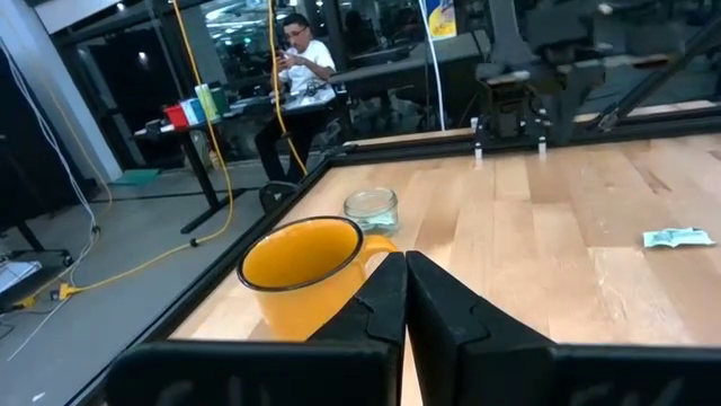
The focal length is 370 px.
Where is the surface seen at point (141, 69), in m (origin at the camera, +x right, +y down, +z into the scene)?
(-2.443, -1.519, 3.967)

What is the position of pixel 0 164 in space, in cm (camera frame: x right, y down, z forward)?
(-332.9, -40.0, 331.4)

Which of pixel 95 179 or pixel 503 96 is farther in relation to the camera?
pixel 95 179

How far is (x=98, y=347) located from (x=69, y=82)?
376.7 cm

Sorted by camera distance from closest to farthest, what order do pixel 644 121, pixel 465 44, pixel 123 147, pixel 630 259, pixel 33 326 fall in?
pixel 630 259 < pixel 644 121 < pixel 465 44 < pixel 33 326 < pixel 123 147

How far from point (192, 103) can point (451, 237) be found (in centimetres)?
238.2

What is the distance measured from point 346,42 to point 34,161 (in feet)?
13.364

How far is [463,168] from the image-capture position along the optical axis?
648 mm

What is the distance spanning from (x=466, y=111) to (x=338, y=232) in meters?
0.787

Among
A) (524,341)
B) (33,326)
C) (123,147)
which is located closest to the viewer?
(524,341)

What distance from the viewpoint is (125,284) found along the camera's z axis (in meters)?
2.377

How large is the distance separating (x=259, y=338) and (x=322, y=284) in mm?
140

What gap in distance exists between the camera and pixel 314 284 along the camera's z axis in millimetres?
275

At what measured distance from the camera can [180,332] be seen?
1.325 ft

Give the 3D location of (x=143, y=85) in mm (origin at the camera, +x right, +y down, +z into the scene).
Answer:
(-2468, -1373, 4051)

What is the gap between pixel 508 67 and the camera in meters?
0.398

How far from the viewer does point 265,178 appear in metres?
3.646

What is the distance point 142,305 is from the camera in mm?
2118

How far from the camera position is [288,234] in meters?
0.362

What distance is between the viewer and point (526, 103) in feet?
2.098

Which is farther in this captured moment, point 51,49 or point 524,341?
point 51,49

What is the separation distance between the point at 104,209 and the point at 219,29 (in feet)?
7.537

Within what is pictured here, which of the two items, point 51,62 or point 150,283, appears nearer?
point 150,283
